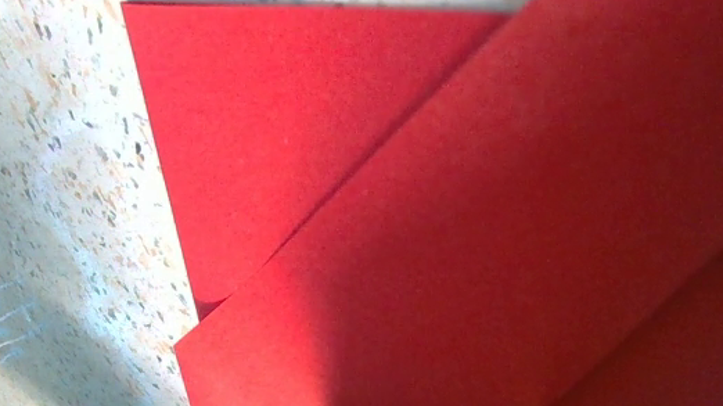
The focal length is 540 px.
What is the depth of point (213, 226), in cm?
8.4
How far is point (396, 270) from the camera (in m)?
0.06
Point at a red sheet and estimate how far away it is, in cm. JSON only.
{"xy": [600, 150], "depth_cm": 4.4}
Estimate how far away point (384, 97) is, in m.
0.05
